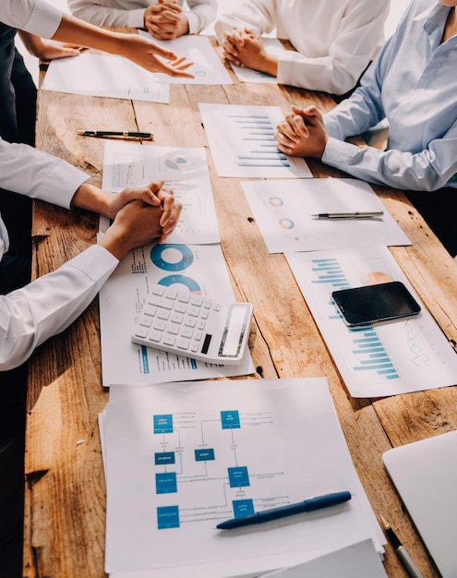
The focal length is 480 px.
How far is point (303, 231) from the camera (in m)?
1.09
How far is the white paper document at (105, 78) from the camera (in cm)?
136.5
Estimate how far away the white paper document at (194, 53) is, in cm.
153.5
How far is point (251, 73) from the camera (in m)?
1.53
